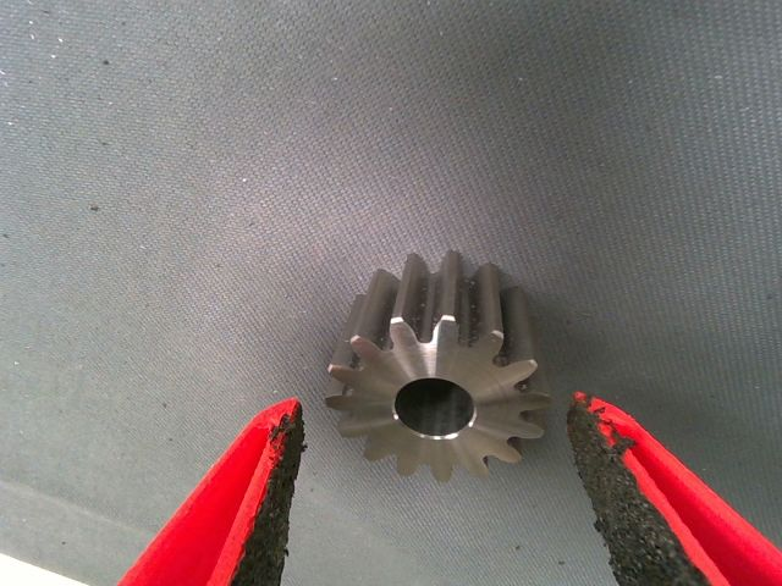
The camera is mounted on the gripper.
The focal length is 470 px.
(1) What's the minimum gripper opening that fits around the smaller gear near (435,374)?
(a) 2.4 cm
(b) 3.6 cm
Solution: (b)
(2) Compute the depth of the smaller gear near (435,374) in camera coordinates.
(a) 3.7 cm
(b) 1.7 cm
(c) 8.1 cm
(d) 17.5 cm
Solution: (c)
